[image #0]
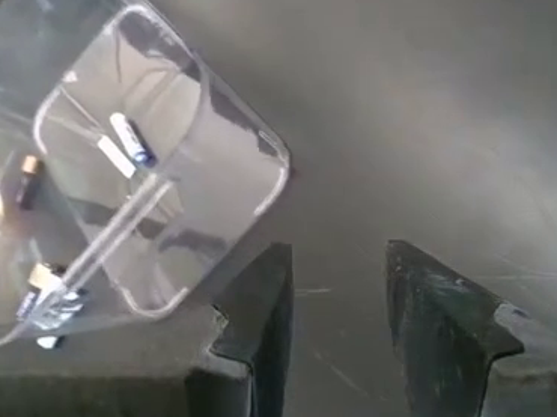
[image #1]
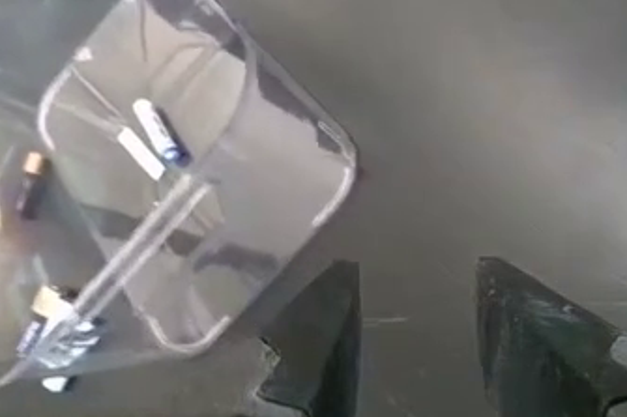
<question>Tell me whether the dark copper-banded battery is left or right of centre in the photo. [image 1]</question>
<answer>left</answer>
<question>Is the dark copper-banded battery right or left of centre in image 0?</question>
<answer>left</answer>
